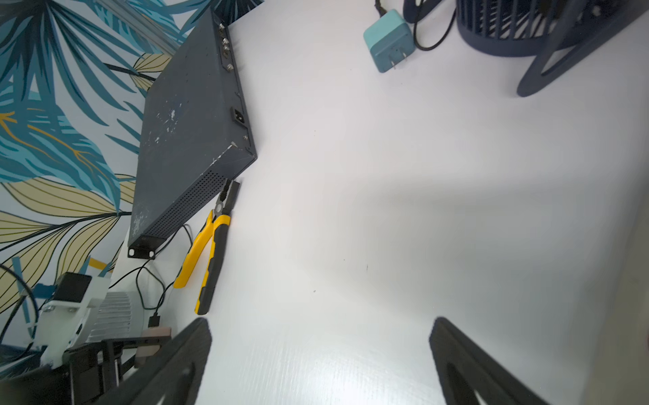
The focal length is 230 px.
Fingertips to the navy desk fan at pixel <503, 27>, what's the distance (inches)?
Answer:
Roughly 9.8 inches
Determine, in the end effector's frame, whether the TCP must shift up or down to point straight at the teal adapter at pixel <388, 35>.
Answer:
Up
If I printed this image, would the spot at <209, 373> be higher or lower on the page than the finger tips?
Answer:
Lower
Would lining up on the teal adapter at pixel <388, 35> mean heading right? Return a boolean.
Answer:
True
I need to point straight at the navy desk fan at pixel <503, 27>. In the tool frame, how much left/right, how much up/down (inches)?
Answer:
Right: 5.8 inches, then up: 4.8 inches
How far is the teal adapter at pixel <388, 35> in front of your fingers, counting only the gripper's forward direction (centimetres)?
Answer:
Roughly 21.7 centimetres
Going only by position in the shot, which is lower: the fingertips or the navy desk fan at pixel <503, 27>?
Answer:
The fingertips
